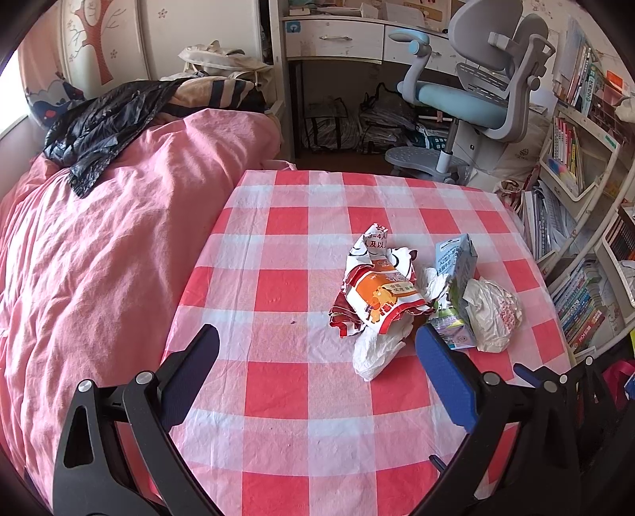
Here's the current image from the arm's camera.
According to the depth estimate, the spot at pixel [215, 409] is 0.176 m from the camera.
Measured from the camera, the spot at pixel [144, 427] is 0.042 m away.
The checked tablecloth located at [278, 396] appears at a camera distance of 0.189 m.
